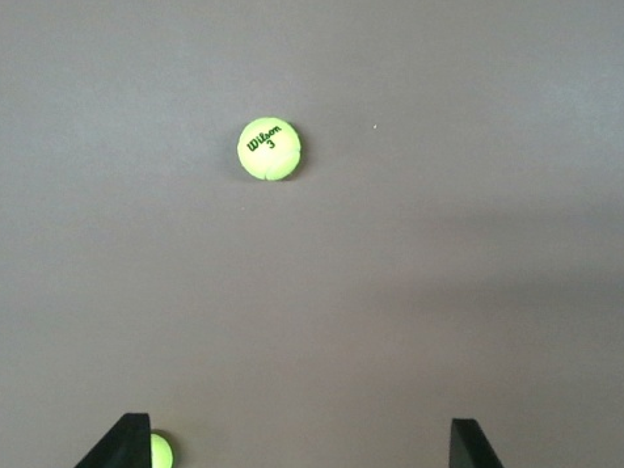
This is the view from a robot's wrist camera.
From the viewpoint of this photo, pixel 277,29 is 58.5 centimetres away.
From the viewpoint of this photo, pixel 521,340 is 61.9 centimetres away.
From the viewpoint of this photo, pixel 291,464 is 66.0 centimetres away.
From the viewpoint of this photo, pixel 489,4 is 56.8 centimetres away.
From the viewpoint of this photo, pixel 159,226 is 62.5 centimetres away.
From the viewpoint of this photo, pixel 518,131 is 58.5 centimetres away.
